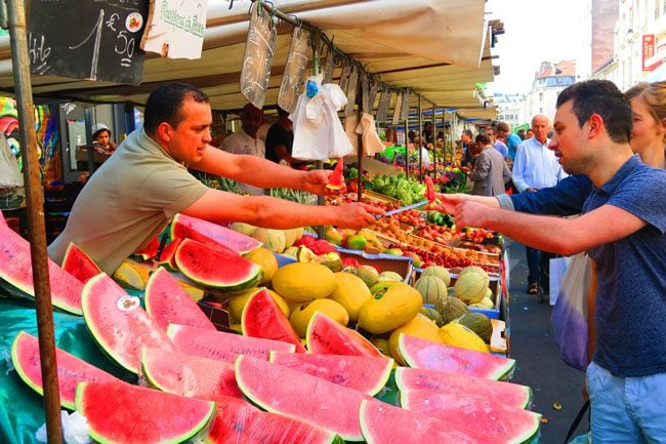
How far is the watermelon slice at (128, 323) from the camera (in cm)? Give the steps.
Edge pixels: (82, 290), (140, 368)
Actual span ≈ 31.0 cm
Apparent span = sqrt((140 - 82)^2 + (368 - 290)^2) = 97 px
Focal length ≈ 540 px
Depth = focal length * actual span / apparent span = 540 * 31.0 / 97 = 172.6 cm
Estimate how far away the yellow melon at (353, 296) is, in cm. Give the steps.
Edge pixels: (334, 273), (371, 295)
Actual span ≈ 21.0 cm
Apparent span = sqrt((371 - 334)^2 + (295 - 273)^2) = 43 px
Depth = focal length * actual span / apparent span = 540 * 21.0 / 43 = 263.7 cm
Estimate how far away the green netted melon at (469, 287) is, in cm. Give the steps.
Edge pixels: (453, 287), (488, 287)
Actual span ≈ 25.9 cm
Apparent span = 488 - 453 = 35 px
Depth = focal length * actual span / apparent span = 540 * 25.9 / 35 = 399.6 cm
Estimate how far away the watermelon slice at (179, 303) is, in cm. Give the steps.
Edge pixels: (160, 267), (214, 330)
Actual span ≈ 31.5 cm
Apparent span = sqrt((214 - 160)^2 + (330 - 267)^2) = 83 px
Depth = focal length * actual span / apparent span = 540 * 31.5 / 83 = 204.9 cm
